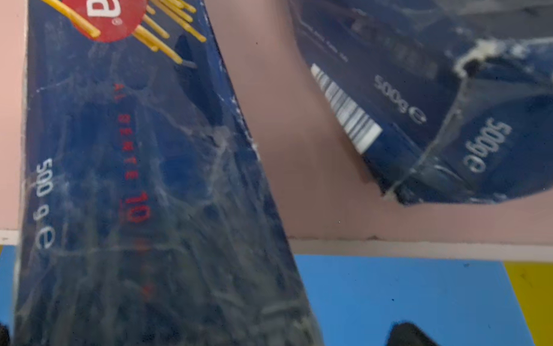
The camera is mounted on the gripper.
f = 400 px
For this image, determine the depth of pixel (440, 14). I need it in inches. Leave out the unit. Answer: 3.8
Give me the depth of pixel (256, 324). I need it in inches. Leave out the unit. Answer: 3.5
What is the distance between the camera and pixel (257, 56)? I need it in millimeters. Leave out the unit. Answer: 178
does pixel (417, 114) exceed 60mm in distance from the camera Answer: Yes
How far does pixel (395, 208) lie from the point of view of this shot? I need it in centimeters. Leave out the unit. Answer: 14.9
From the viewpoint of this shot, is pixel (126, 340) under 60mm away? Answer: No
